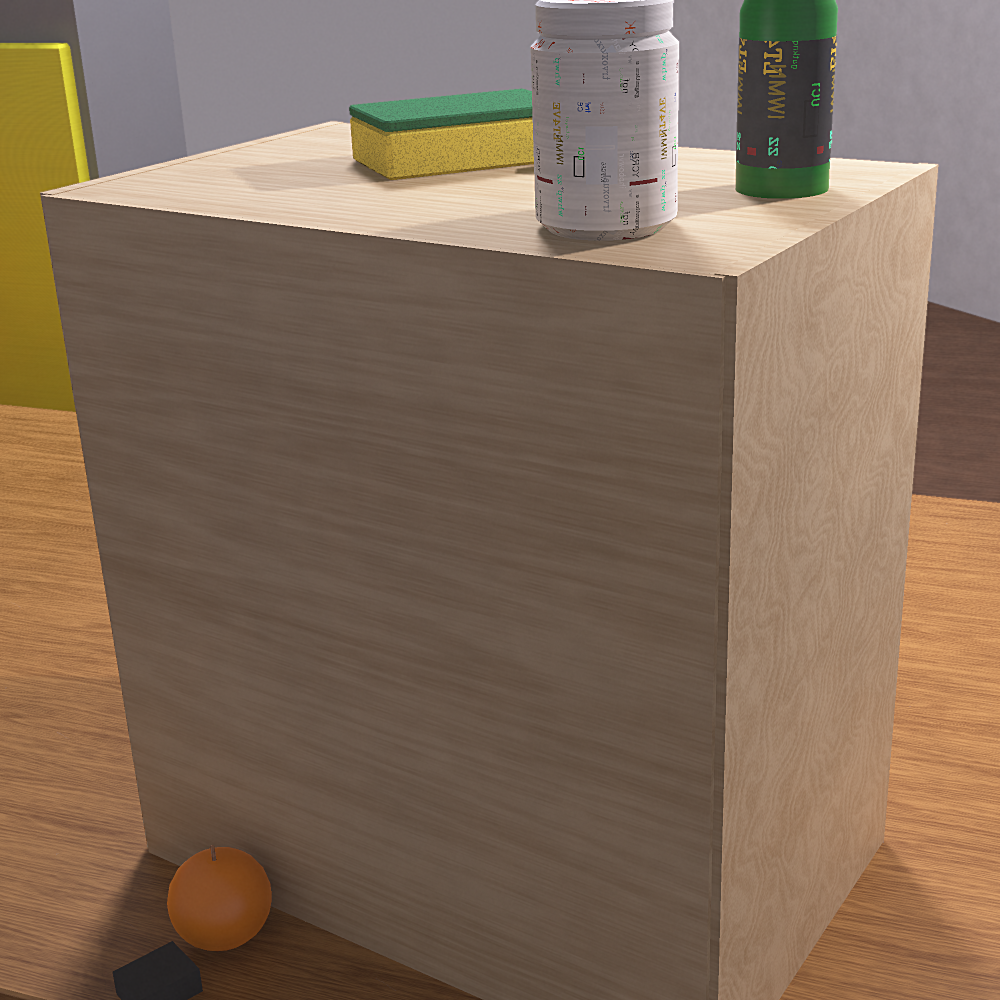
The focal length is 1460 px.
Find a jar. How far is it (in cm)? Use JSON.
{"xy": [605, 117], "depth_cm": 63.7}
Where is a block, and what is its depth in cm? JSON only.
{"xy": [159, 976], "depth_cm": 85.2}
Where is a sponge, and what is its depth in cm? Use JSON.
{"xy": [444, 134], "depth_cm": 81.3}
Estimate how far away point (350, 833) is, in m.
0.86
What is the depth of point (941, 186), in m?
4.88
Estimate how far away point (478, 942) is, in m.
0.83
